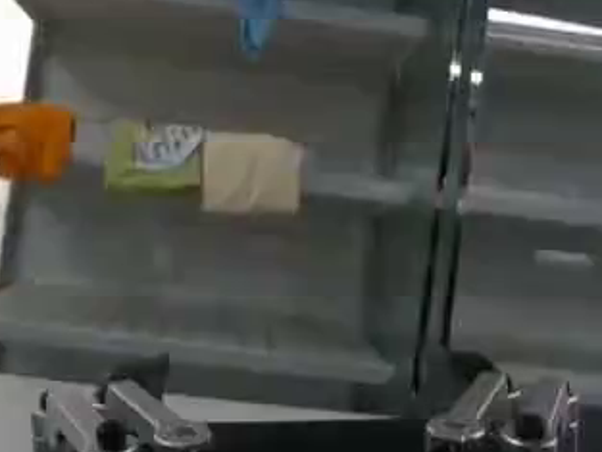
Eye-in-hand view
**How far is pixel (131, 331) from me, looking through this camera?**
1.26 metres

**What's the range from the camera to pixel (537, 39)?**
1.25 metres

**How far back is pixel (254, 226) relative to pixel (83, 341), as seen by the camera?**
0.40 metres

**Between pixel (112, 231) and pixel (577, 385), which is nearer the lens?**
Pixel (577, 385)

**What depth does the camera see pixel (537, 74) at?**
1.39 metres

